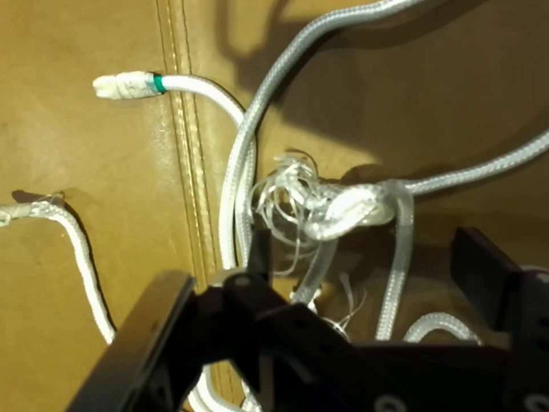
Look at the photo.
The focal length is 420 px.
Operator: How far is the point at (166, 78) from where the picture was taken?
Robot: The distance from the camera to the point at (166, 78) is 0.190 meters.
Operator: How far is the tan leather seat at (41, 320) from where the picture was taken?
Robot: The distance from the camera to the tan leather seat at (41, 320) is 0.233 meters.
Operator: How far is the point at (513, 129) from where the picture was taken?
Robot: The distance from the camera to the point at (513, 129) is 0.159 meters.
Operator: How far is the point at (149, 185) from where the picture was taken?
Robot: The distance from the camera to the point at (149, 185) is 0.205 meters.
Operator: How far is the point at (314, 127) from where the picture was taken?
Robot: The distance from the camera to the point at (314, 127) is 0.180 meters.
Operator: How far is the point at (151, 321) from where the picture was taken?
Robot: The distance from the camera to the point at (151, 321) is 0.100 meters.
